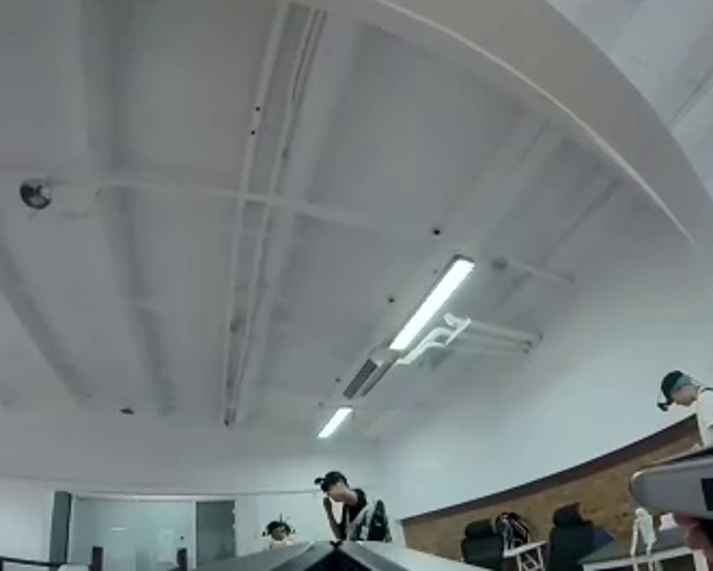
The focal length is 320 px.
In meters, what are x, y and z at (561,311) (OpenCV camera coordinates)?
(2.008, 0.163, 2.959)

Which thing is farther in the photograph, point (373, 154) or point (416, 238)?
point (416, 238)

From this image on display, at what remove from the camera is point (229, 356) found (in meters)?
3.650

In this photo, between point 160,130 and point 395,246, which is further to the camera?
point 395,246

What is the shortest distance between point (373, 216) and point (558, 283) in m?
1.944

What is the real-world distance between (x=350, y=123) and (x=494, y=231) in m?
1.427

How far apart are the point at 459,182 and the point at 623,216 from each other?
5.178 ft

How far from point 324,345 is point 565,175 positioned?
2890 millimetres

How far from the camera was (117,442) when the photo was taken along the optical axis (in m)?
3.855

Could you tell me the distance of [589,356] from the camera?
257.9 cm

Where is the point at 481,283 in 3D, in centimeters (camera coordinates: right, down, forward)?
(115.0, -5.1, 297.7)

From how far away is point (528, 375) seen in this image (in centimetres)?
311.6

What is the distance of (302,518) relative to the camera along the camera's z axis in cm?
422.7

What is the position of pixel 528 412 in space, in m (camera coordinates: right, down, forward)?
(1.821, 1.229, 2.982)

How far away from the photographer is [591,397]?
96.41 inches

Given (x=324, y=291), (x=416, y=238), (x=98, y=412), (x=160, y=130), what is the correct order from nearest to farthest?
(x=160, y=130) → (x=416, y=238) → (x=324, y=291) → (x=98, y=412)

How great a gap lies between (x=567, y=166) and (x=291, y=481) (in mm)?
5368

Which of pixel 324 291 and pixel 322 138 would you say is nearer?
pixel 322 138

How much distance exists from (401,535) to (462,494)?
180.7cm

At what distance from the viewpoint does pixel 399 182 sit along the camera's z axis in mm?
2413

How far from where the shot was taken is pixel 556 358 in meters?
2.878

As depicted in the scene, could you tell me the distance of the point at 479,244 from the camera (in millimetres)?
2490

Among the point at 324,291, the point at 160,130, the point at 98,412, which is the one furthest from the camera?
the point at 98,412
